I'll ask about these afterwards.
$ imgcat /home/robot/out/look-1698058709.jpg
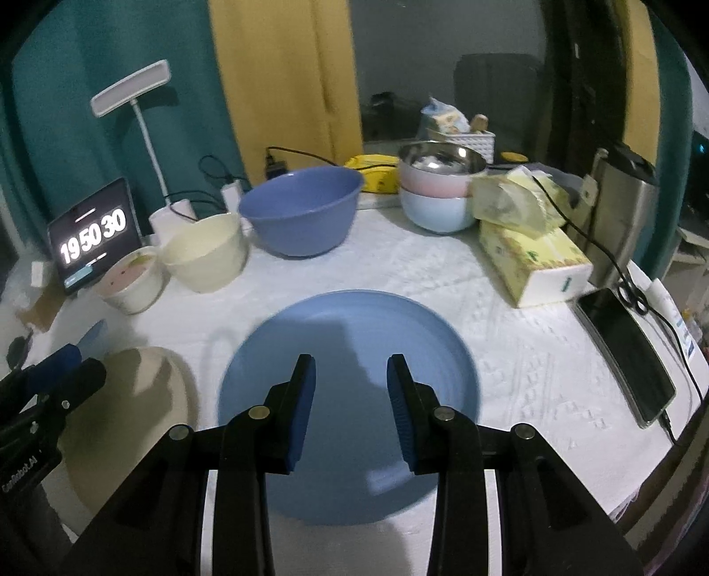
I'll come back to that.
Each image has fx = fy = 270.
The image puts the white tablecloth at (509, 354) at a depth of 7.9 inches.
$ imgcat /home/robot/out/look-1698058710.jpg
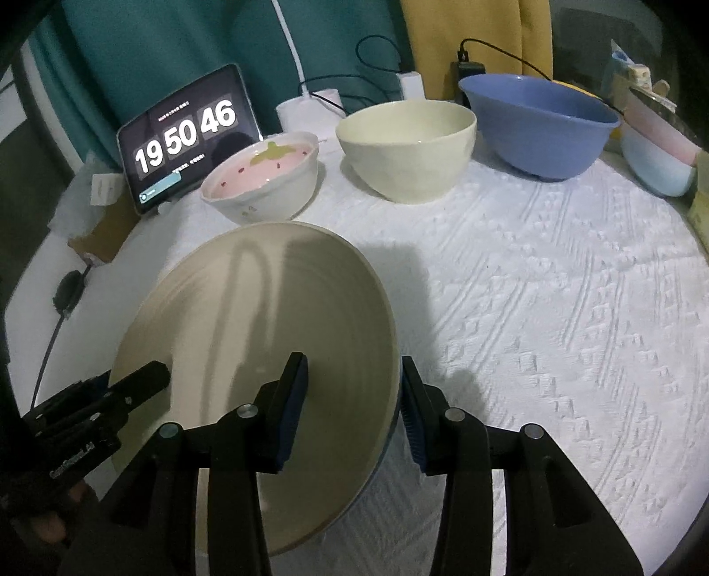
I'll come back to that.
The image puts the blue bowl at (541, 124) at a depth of 5.3 inches.
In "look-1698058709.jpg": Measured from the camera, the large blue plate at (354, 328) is 9.4 inches away.
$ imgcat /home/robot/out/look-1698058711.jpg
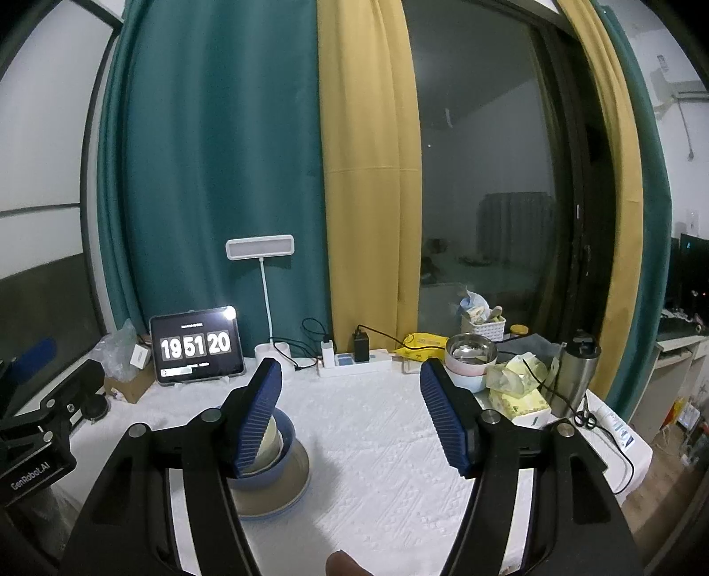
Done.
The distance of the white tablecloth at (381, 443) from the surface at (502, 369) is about 10.2 inches.
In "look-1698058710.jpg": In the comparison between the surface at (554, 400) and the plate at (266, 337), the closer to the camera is the surface at (554, 400).
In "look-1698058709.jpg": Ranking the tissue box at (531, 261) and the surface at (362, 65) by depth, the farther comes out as the surface at (362, 65).
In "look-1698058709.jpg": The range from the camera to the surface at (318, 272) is 12.7 inches.
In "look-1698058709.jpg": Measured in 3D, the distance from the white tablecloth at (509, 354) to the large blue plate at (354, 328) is 5.5 inches.
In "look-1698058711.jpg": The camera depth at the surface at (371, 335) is 28.0 inches.
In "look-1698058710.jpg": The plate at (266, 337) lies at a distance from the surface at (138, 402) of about 3.7 inches.
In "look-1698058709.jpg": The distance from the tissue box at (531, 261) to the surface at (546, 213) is 2.1 inches.
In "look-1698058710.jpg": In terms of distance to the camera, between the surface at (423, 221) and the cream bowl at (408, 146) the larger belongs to the surface at (423, 221).
